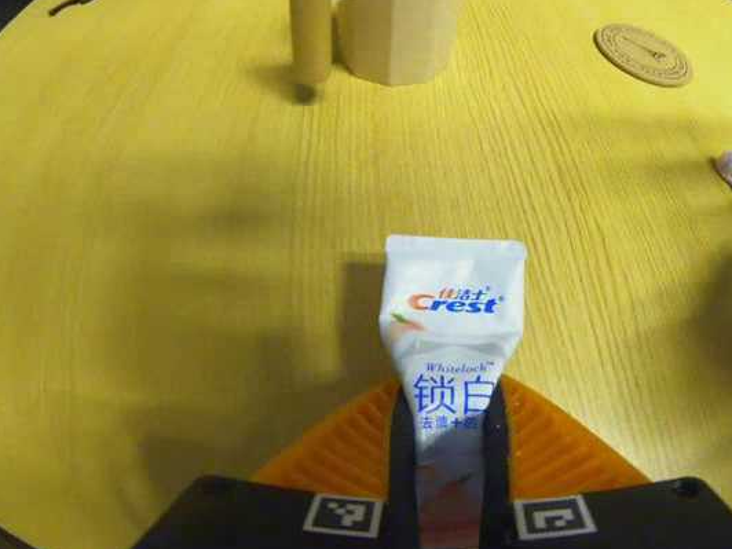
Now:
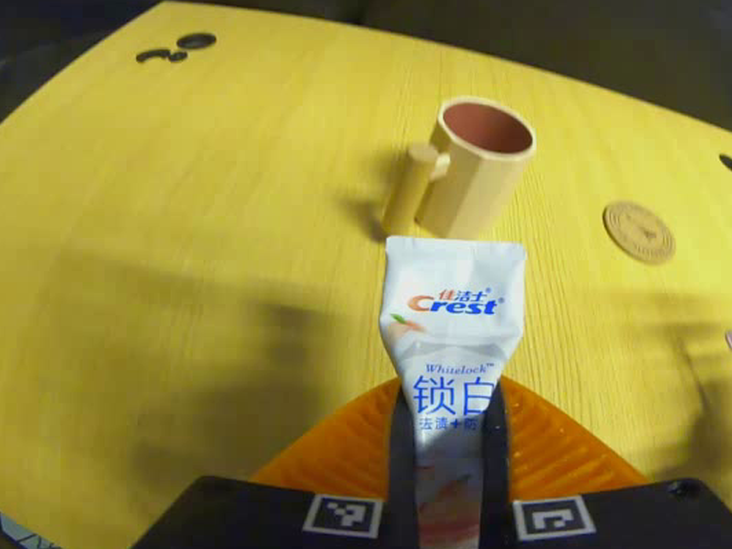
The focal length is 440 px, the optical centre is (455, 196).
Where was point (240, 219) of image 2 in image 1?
[150, 117]
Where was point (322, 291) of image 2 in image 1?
[242, 169]
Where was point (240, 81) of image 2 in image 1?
out of view
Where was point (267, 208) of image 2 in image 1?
[180, 98]
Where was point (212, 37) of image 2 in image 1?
out of view
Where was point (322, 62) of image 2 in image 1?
out of view
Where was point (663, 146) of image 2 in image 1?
out of view
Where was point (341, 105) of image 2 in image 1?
out of view
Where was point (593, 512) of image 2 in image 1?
on the gripper
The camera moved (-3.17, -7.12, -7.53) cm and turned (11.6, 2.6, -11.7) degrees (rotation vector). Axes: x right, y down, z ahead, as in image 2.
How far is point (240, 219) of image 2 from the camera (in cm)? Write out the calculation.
Match in image 1: (150, 117)
Lens distortion: too large to triangulate
Depth ≈ 31.0 cm
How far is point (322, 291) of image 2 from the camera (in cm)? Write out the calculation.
Match in image 1: (242, 169)
Lens distortion: too large to triangulate
Depth ≈ 29.0 cm
